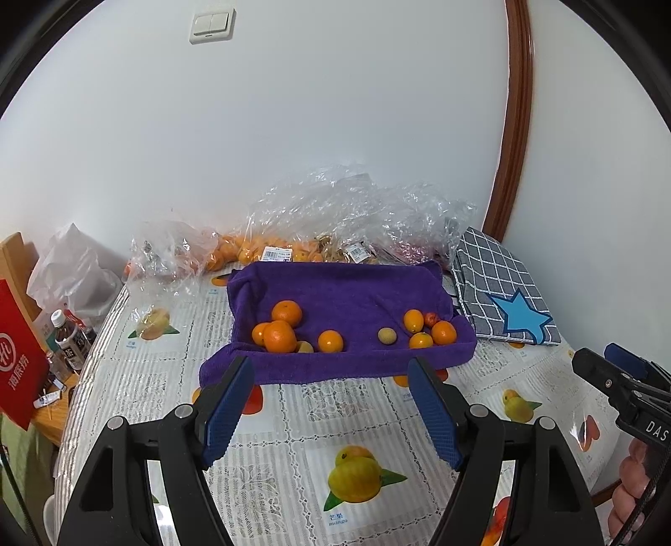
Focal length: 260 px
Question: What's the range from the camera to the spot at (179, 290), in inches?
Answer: 15.1 in.

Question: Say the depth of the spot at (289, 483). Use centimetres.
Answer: 19.1 cm.

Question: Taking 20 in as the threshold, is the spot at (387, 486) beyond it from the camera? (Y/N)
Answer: N.

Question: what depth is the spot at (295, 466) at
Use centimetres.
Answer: 20.7 cm.

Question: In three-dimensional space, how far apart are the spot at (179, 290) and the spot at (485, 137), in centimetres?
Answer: 83.8 cm.

